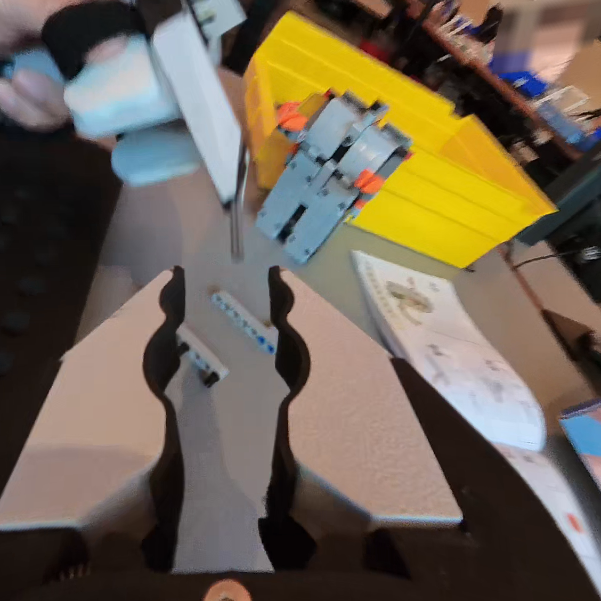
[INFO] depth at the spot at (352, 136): 30.5 cm
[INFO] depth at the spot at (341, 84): 54.3 cm
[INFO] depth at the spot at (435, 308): 42.7 cm
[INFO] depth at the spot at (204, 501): 19.0 cm
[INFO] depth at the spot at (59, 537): 5.6 cm
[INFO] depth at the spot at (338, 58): 52.2 cm
